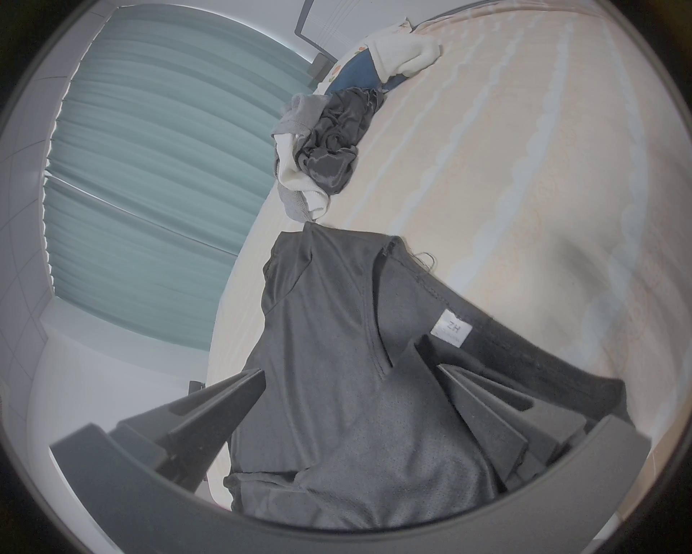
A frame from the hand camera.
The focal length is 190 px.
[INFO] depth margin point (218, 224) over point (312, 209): 1.07 m
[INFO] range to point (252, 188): 1.32 m
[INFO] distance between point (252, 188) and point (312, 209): 1.37 m
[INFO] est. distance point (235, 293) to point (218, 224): 1.00 m
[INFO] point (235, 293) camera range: 0.76 m
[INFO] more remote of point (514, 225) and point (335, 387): point (335, 387)
